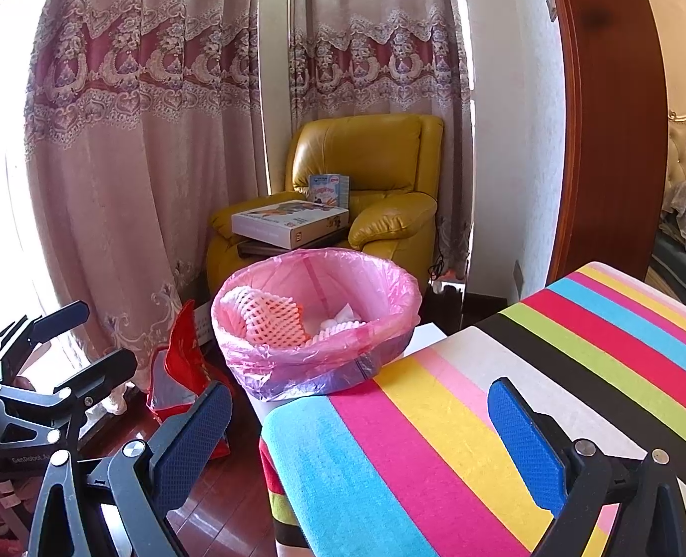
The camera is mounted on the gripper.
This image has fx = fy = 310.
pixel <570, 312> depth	1 foot.
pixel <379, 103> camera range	5 feet.
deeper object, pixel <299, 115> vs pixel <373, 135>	Pixel <299, 115>.
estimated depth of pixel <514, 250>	5 feet.
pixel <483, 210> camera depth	5 feet.
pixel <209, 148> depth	4 feet.
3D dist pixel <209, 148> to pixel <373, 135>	3 feet.
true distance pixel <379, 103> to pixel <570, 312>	6 feet.
